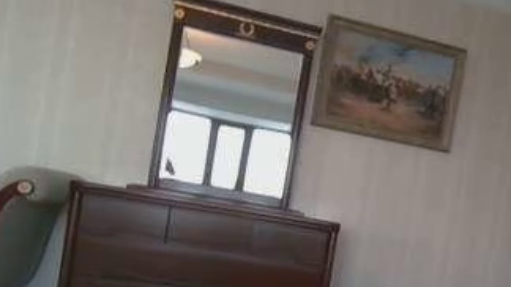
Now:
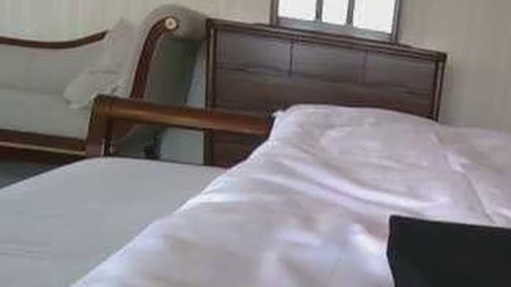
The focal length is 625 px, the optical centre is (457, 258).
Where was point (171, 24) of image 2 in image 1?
[25, 188]
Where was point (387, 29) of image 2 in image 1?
[277, 194]
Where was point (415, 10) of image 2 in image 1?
[308, 176]
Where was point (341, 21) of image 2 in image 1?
[228, 184]
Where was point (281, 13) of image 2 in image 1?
[162, 174]
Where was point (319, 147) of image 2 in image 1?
out of view
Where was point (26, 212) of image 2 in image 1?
out of view
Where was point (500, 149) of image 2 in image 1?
out of view
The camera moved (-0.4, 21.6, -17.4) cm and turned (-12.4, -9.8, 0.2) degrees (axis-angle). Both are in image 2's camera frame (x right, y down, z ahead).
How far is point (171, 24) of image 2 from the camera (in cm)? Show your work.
Match in image 1: (25, 188)
Lens distortion: too large to triangulate
Estimated depth ≈ 267.6 cm
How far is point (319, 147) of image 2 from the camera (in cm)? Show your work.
Match in image 1: out of view, so can't triangulate
Estimated depth ≈ 102.8 cm
